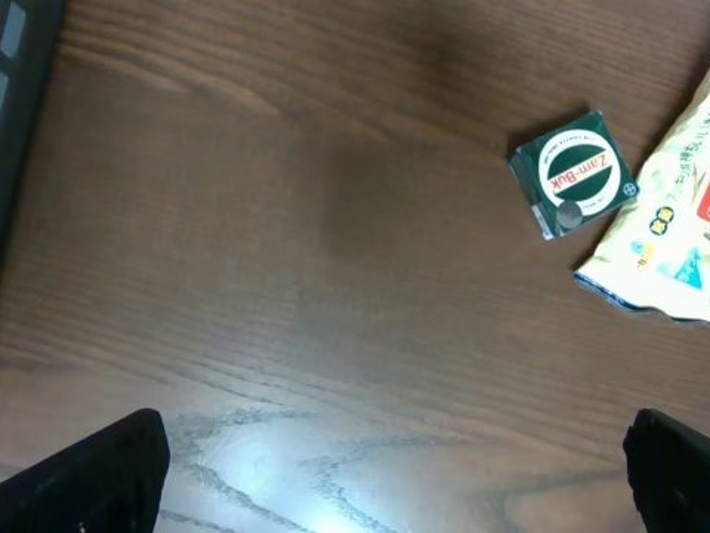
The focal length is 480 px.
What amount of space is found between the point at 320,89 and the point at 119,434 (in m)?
0.275

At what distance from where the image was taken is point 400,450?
1.002 feet

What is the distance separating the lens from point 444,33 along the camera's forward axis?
324mm

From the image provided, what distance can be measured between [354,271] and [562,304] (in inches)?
5.60

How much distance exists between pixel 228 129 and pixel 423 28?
5.82 inches

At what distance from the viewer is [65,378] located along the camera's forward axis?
0.992 feet

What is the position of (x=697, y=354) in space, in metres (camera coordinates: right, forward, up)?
(0.239, 0.315, -0.062)

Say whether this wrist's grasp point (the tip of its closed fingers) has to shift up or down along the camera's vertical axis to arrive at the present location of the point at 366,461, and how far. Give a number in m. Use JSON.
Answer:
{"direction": "down", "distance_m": 0.089}

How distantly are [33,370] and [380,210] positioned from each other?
0.232 meters

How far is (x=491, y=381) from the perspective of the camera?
0.310 meters

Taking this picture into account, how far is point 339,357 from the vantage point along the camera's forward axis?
0.308m

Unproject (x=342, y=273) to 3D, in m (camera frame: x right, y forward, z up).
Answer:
(-0.007, 0.311, -0.004)

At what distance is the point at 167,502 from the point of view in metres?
0.299

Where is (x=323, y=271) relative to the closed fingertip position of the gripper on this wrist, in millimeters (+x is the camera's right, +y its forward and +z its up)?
(-26, 216, 31)

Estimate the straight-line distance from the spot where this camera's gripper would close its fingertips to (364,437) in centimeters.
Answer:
22.3

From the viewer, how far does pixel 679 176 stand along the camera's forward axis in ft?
0.952

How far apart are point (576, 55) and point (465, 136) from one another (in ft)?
0.336

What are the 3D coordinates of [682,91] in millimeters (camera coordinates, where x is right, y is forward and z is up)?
(237, 327, 127)

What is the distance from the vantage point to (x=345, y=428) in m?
0.305

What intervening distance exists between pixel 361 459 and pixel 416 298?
0.108 metres

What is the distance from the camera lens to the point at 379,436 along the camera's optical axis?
0.305m

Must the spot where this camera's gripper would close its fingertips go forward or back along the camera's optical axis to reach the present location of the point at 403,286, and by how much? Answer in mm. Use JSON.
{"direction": "forward", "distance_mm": 217}
